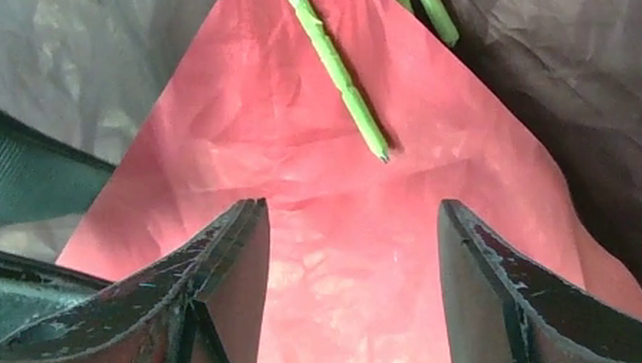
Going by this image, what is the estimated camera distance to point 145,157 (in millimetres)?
239

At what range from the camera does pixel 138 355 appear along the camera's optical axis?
0.225 ft

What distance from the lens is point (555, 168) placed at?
6.01 inches

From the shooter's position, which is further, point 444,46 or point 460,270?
point 444,46

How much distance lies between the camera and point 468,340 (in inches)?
4.41

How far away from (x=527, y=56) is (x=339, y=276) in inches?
3.71

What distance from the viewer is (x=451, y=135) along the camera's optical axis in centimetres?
16.6

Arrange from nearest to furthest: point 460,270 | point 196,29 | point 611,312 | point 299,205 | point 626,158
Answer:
point 611,312
point 460,270
point 626,158
point 299,205
point 196,29

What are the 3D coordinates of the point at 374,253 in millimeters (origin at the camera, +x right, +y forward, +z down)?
(17, 197, 22)

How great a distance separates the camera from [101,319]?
81 mm

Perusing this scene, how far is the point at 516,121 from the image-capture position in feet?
0.502

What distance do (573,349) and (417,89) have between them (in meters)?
0.113

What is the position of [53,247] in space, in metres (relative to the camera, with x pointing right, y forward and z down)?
(-0.139, 0.339, 0.034)

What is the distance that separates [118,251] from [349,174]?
10.6 centimetres

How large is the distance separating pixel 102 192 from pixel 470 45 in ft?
0.481

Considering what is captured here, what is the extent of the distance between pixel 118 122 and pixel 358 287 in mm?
148

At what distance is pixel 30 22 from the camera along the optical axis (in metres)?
0.317

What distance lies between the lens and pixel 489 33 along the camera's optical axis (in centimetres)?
16.3

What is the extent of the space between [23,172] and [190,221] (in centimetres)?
6.0

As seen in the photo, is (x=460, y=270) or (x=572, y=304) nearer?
(x=572, y=304)

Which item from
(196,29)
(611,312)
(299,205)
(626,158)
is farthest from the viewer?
(196,29)

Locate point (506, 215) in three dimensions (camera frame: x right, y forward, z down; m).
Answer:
(0.049, 0.163, 0.009)

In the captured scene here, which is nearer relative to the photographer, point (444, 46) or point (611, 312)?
point (611, 312)
